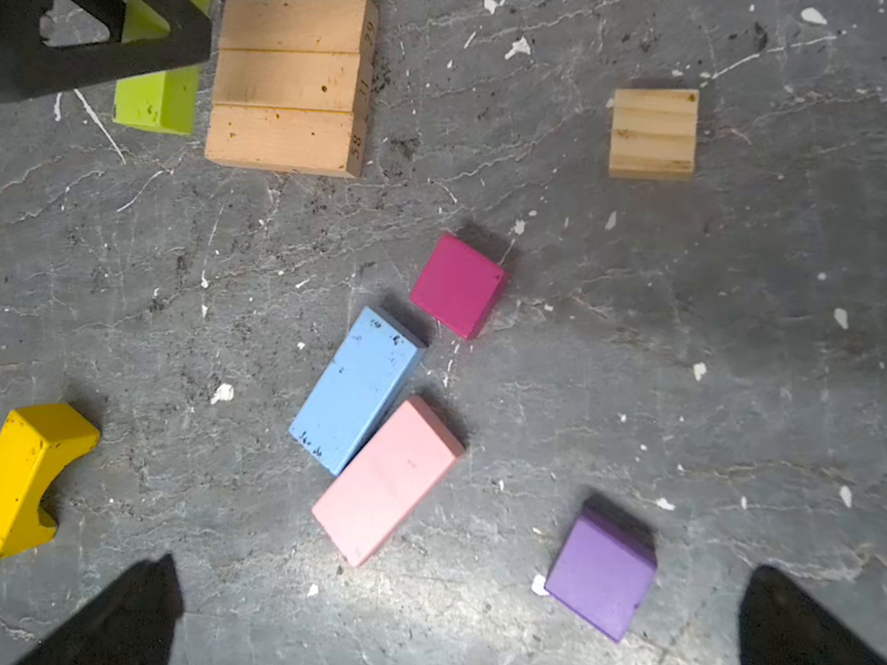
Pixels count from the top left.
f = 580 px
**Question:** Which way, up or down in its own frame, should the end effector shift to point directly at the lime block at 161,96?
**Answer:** Up.

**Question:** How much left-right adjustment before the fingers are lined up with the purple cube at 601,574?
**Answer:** 5 centimeters to the right.

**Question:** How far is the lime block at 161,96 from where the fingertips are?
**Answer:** 19 centimeters.

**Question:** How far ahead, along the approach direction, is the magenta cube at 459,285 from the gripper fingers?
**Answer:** 14 centimeters.

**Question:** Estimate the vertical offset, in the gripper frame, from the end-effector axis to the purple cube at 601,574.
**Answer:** 9 centimeters down.

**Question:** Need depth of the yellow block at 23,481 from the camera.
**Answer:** 26 centimeters.

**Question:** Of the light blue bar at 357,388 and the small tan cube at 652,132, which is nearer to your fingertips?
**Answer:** The light blue bar.

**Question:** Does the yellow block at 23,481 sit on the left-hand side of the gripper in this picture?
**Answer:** Yes.

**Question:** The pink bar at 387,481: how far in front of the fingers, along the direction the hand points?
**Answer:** 10 centimeters.

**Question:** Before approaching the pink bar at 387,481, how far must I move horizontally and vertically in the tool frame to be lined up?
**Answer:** 3 centimeters to the left, 9 centimeters down.

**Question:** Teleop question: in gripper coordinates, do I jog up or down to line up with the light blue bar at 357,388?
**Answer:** Down.

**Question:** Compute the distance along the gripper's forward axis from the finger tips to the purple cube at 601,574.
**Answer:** 7 centimeters.

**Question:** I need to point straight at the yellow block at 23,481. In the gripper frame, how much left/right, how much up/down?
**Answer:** 19 centimeters to the left, 11 centimeters down.

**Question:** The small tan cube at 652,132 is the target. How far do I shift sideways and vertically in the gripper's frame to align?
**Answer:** 7 centimeters to the right, 3 centimeters up.

